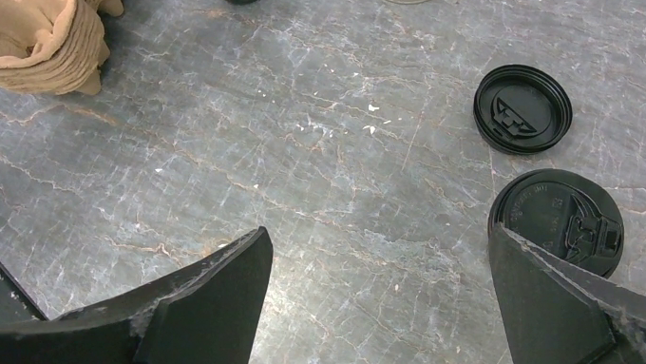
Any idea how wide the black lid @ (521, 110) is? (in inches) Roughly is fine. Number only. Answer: 4
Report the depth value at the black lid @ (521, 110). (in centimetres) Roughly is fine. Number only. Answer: 40
